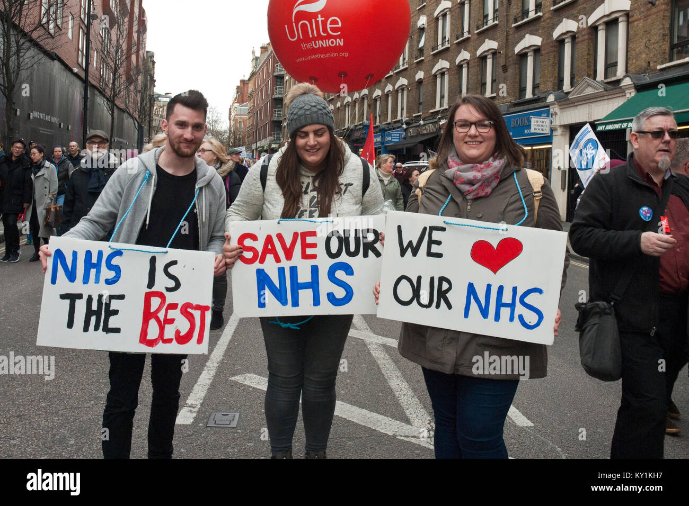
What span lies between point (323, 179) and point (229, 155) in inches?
243

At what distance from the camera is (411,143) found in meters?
32.2

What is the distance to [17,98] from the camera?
20.9 m

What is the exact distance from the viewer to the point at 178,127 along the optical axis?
9.23ft

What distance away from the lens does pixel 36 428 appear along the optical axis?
3.66 m

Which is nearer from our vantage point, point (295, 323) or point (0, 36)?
point (295, 323)

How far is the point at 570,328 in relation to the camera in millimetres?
7059

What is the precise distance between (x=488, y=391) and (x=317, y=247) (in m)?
1.13

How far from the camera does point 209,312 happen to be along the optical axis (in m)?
2.89

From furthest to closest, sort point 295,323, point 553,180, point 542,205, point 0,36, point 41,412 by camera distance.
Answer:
point 553,180
point 0,36
point 41,412
point 295,323
point 542,205

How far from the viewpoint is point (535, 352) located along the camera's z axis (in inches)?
98.4

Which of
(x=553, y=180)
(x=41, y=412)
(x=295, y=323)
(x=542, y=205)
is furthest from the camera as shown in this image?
(x=553, y=180)

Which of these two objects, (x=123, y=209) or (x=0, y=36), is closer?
(x=123, y=209)

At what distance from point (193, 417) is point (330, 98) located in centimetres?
3886

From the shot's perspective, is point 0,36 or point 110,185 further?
point 0,36

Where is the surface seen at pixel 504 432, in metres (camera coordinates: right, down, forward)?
(1.07, 1.20, 3.85)

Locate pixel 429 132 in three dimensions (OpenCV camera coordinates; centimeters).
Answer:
(453, -647, 3092)

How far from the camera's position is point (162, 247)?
281 cm

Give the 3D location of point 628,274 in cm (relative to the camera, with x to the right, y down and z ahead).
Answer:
(144, 11, 292)

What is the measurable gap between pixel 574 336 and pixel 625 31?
1534 cm

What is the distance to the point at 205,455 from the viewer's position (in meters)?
3.38

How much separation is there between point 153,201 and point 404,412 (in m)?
2.37
